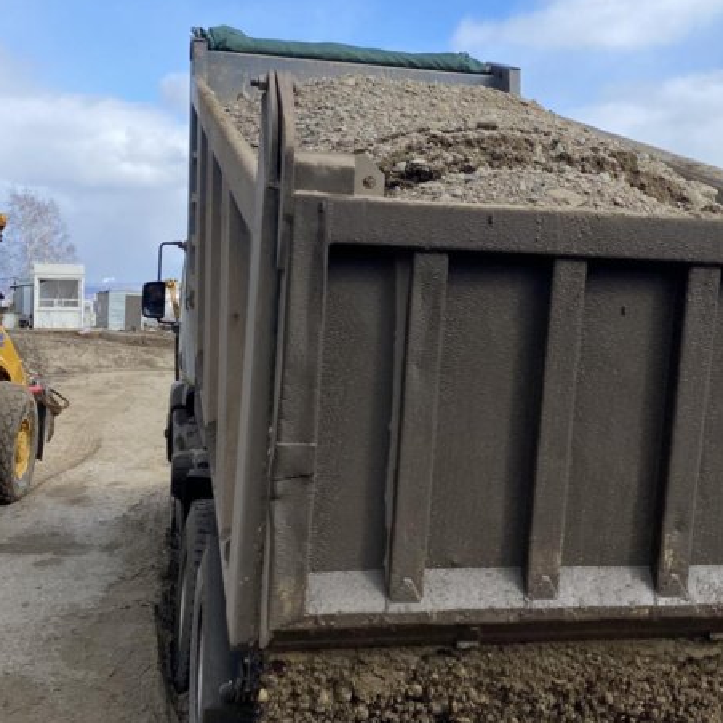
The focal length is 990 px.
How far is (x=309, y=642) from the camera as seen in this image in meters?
2.60

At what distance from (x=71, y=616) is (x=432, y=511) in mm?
3645

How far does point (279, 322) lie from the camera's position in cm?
244

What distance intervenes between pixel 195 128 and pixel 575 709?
4186 millimetres

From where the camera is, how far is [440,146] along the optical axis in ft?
11.1

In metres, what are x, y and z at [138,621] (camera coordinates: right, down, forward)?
(-1.22, 1.42, 5.52)

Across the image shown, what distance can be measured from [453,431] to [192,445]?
111 inches

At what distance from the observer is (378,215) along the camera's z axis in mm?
2408

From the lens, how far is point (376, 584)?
261cm

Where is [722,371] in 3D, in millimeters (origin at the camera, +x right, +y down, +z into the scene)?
(1001, 29, 2682)

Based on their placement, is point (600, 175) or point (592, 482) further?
point (600, 175)

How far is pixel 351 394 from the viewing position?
2.52 meters

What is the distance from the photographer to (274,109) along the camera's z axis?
7.92ft

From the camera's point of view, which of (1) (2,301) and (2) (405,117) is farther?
(1) (2,301)

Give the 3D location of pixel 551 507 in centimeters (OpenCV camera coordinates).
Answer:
(51, 39, 265)

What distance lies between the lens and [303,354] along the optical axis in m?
2.42

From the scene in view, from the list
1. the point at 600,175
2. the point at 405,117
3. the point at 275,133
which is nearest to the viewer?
the point at 275,133

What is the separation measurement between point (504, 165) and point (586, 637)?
152 centimetres

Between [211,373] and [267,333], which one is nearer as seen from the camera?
[267,333]

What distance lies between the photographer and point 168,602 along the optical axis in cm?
584

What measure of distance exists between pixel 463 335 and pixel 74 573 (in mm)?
4733

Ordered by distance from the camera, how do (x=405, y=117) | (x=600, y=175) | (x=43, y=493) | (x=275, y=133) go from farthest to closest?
(x=43, y=493), (x=405, y=117), (x=600, y=175), (x=275, y=133)

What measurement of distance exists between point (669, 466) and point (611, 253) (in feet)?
2.02
